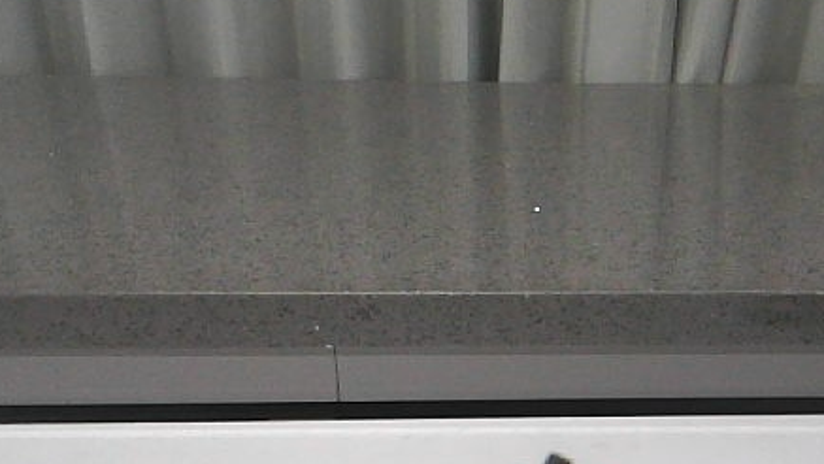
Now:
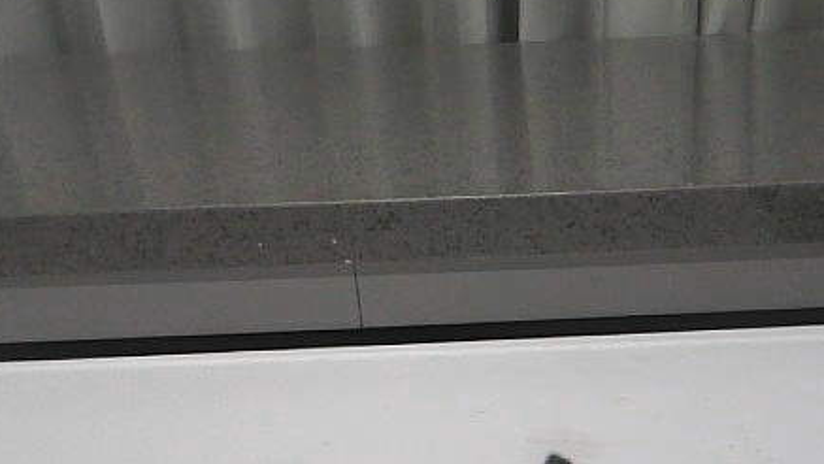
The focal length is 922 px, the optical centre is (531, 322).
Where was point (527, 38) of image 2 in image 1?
[506, 78]
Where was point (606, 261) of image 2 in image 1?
[570, 352]
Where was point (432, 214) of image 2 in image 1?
[410, 306]
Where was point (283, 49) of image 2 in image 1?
[268, 80]
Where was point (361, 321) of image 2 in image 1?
[338, 395]
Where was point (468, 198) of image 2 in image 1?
[444, 294]
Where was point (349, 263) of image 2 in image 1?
[330, 347]
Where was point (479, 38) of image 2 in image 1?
[461, 75]
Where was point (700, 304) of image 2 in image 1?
[656, 392]
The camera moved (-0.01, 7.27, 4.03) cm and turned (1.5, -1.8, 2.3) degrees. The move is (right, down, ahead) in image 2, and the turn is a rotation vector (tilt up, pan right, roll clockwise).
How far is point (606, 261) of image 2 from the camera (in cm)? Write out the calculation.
Match in image 1: (570, 352)
Lens distortion: small
Corrected for the turn = (570, 352) rotated by (-1.5, 1.8, -2.3) degrees = (601, 374)
Parallax in y = 374 - 261 = 113 px
Pixels from centre = 374 - 322 = 52 px
Depth = (focal length * move down - pixels from centre * move ahead) / parallax = (922 * 7.27 - 52 * 4.03) / 113 = (6702.94 - 209.56) / 113 = 6493.38 / 113 = 57.5 cm
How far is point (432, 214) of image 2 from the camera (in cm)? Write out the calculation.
Match in image 1: (410, 306)
Lens distortion: small
Corrected for the turn = (410, 306) rotated by (-1.5, 1.8, -2.3) degrees = (439, 334)
Parallax in y = 334 - 214 = 120 px
Pixels from centre = 334 - 322 = 12 px
Depth = (focal length * move down - pixels from centre * move ahead) / parallax = (922 * 7.27 - 12 * 4.03) / 120 = (6702.94 - 48.36) / 120 = 6654.58 / 120 = 55.5 cm
